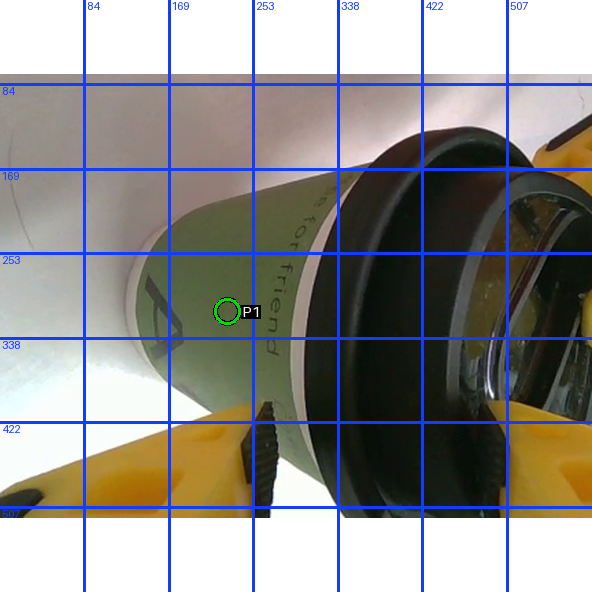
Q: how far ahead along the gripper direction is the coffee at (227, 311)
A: 1.1 in
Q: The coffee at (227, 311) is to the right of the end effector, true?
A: no
